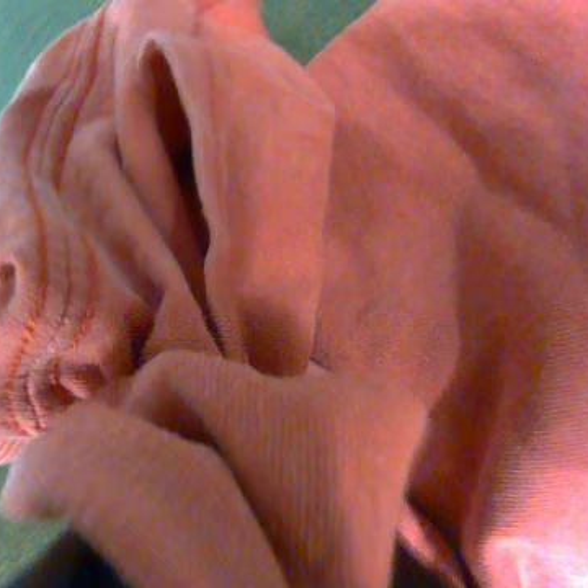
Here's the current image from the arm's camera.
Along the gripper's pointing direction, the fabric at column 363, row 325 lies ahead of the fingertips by 0.05 m.
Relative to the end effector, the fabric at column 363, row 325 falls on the right.
